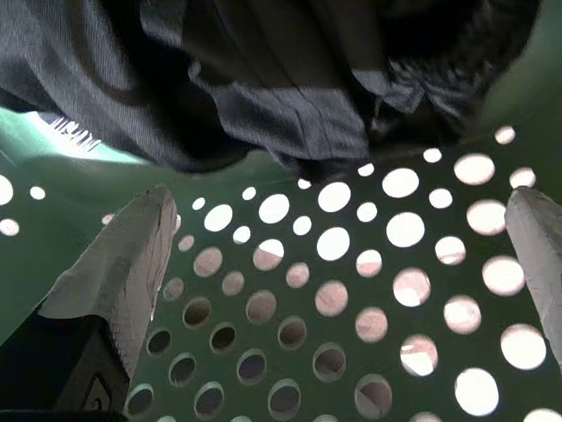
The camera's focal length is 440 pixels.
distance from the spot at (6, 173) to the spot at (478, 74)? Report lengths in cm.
~28.0 cm
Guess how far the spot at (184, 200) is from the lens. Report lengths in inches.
Maybe 11.4 in.
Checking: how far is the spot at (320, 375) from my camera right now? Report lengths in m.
The camera is 0.189 m from the spot at (320, 375).
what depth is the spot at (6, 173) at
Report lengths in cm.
Depth: 28.9 cm.
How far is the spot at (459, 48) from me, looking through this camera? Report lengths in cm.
14.8 cm.
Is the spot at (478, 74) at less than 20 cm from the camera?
yep
